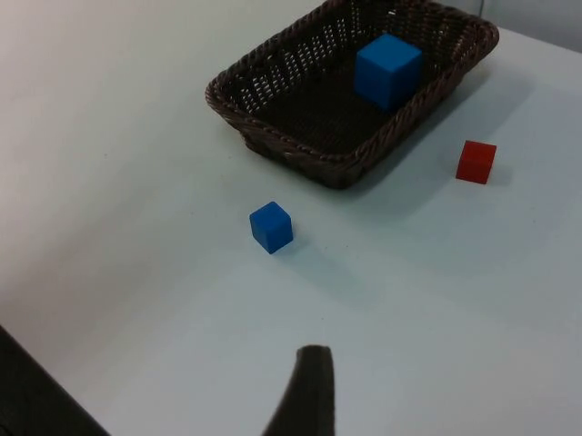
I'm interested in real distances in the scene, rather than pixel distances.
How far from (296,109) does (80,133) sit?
247mm

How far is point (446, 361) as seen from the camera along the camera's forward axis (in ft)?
1.393

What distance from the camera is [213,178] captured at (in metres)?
0.574

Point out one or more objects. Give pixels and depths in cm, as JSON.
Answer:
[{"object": "basket", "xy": [273, 109], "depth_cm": 62.0}, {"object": "blue cube", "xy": [387, 70], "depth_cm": 57.4}]

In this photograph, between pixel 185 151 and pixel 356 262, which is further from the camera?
pixel 185 151

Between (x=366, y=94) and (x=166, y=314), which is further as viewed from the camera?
(x=366, y=94)

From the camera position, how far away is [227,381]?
42.4 centimetres

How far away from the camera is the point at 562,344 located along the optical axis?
42.9cm

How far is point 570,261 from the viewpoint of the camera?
48.1cm

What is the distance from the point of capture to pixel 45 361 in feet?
1.455

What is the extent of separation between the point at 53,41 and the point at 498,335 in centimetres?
68.7

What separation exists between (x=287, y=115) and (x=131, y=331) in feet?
0.971

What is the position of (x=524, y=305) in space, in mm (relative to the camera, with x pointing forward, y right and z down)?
(454, 190, 59)

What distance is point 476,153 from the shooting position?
0.535 metres

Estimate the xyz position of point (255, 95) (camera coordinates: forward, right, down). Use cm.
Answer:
(60.3, -3.8, -15.0)

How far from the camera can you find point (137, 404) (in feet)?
1.364

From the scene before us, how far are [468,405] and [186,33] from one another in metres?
0.607

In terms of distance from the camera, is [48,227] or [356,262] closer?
[356,262]
